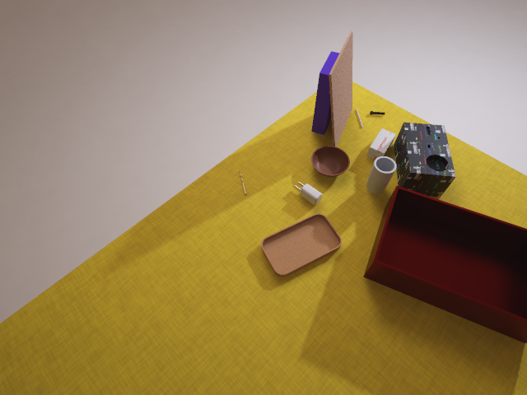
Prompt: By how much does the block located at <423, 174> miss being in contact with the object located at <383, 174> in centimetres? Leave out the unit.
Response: 2.7

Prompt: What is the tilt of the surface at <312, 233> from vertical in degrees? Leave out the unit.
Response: 90

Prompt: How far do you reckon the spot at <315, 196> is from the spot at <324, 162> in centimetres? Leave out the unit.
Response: 11.2

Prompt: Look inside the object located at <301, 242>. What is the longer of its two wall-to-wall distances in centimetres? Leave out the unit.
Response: 14.0

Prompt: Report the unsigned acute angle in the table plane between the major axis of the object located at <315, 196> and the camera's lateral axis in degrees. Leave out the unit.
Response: 43

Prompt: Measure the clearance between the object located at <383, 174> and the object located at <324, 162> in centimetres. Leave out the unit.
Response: 4.6

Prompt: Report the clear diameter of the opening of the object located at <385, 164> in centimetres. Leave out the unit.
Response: 3.5

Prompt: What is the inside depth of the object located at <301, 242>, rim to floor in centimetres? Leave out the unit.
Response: 1.2

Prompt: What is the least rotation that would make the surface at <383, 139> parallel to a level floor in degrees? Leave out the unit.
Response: 0

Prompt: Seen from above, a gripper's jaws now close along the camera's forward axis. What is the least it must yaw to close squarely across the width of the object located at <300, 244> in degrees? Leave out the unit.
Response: 27

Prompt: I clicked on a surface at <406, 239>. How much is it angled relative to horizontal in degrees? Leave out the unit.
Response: 0

